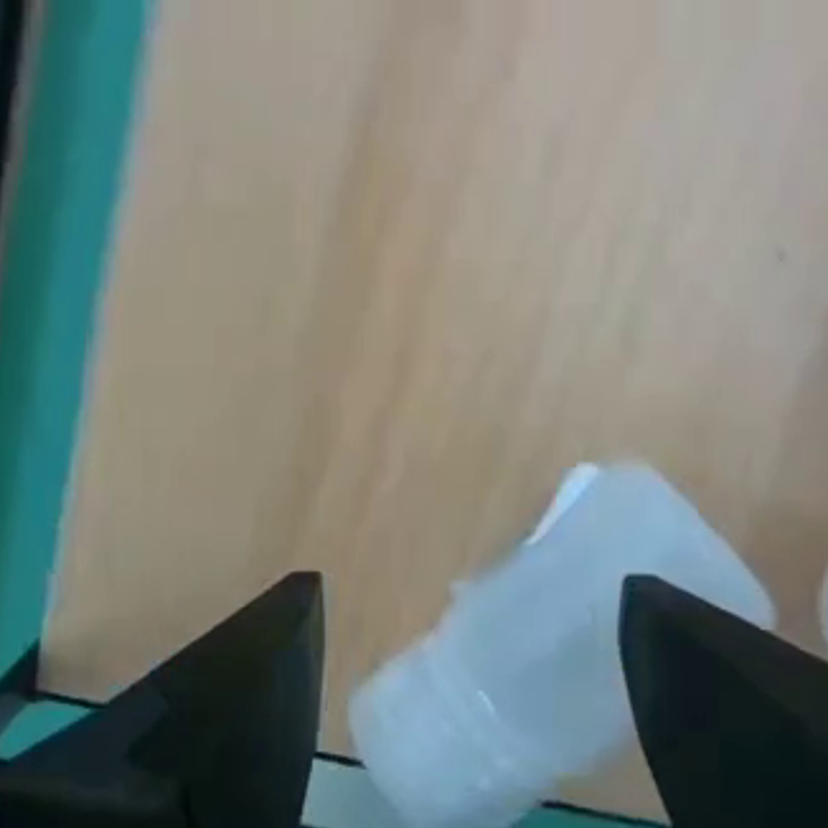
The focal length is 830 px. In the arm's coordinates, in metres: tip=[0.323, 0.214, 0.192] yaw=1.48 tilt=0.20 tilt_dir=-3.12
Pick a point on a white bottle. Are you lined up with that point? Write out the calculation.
White bottle: at (547, 661)
Where the gripper would land: (464, 540)
Error right in the picture ≈ 0.013 m
Error up in the picture ≈ -0.019 m
Picture right, in the arm's axes = (cos(yaw), sin(yaw)) = (cos(1.48), sin(1.48)) = (0.091, 0.996)
Picture up, in the arm's axes = (-sin(yaw), cos(yaw)) = (-0.996, 0.091)
Move = error right × picture right + error up × picture up = 0.013 × (0.091, 0.996) + (-0.019) × (-0.996, 0.091) = (0.020, 0.011) m
Target = tip + move = (0.323, 0.214) + (0.020, 0.011) = (0.343, 0.225) m
Length of the move = √(0.020² + 0.011²) = 0.023 m
Lined up (within 0.02 m)? 0.023 ≥ 0.02, so no
